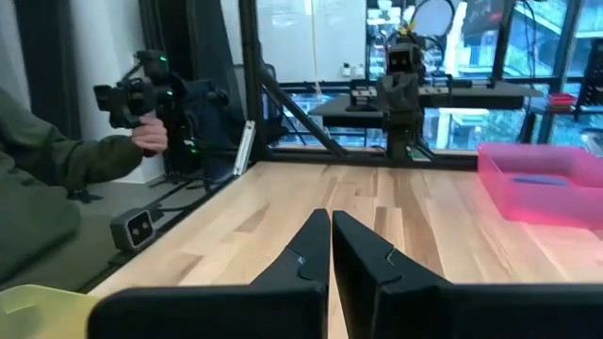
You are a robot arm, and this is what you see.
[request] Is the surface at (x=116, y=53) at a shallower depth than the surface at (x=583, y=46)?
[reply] Yes
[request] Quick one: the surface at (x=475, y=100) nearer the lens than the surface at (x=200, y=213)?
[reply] No
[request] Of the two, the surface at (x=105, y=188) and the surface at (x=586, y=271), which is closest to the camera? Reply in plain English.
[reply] That would be the surface at (x=586, y=271).
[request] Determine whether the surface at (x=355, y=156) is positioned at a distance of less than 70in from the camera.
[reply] Yes
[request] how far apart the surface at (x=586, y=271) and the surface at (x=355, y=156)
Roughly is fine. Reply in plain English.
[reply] It comes to 19in.
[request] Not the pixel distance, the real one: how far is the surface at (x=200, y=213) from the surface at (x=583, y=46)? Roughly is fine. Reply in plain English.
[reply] approx 156in
